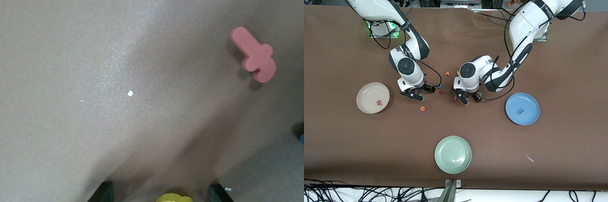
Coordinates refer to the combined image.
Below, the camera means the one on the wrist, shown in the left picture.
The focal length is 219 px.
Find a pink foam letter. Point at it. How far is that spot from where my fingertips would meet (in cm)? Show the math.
Where the fingertips would meet: at (163, 190), depth ≈ 16.4 cm
Pink foam letter: at (253, 55), depth ≈ 11.8 cm
Forward = object depth - fingertip depth = 11.8 - 16.4 = -4.6 cm
Right of the fingertips ≈ 5.2 cm
Down from the fingertips ≈ -9.1 cm
Straight-line distance = sqrt(forward^2 + right^2 + down^2) = sqrt((-4.6)^2 + 5.2^2 + (-9.1)^2) = 11.4 cm
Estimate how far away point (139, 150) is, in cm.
14.0
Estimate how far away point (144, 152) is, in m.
0.140
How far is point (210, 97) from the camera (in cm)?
13.0
